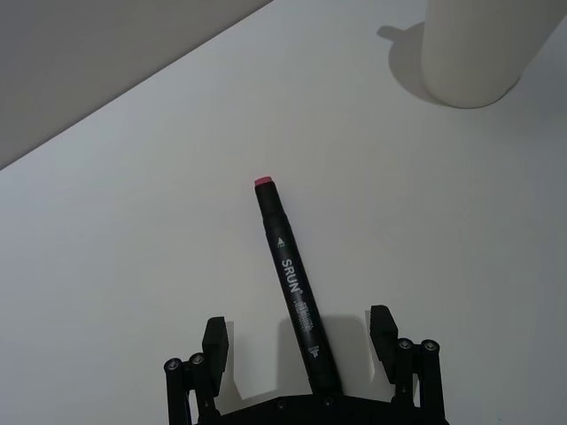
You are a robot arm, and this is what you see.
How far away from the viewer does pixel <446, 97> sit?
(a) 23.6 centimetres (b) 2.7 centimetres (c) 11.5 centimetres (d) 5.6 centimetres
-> a
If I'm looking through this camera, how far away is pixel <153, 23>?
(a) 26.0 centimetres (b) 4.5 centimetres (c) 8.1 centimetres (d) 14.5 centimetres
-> a
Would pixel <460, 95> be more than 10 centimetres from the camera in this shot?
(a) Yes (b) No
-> a
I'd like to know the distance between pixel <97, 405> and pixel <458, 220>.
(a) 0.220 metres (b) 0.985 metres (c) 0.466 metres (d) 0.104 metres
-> a
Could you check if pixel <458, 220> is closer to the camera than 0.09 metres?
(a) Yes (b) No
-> b
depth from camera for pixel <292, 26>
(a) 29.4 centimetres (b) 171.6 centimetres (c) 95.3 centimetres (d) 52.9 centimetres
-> a
